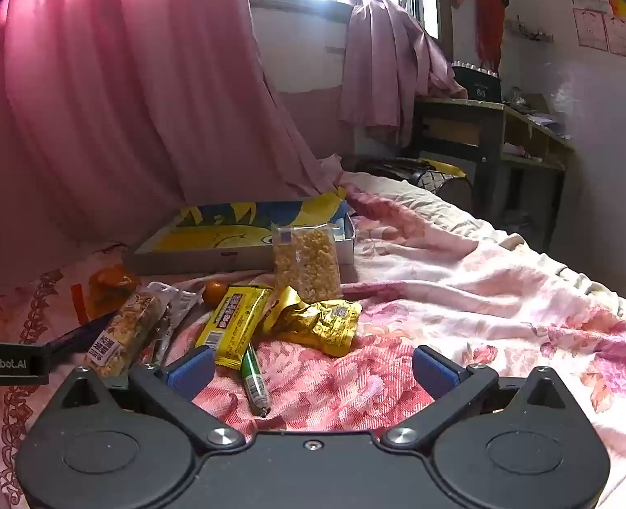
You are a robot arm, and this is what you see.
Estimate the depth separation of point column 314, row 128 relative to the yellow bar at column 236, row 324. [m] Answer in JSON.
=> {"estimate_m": 0.523}
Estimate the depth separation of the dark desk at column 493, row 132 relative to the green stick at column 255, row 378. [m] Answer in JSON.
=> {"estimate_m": 0.432}
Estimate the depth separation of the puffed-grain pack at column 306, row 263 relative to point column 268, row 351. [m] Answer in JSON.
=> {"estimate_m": 0.068}
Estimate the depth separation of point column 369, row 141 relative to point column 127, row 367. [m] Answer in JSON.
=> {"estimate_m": 0.686}
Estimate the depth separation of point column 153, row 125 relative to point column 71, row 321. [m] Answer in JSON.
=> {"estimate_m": 0.247}
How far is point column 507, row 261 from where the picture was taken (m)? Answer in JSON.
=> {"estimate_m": 0.364}
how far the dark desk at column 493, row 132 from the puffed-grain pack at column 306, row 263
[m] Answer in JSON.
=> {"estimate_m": 0.686}
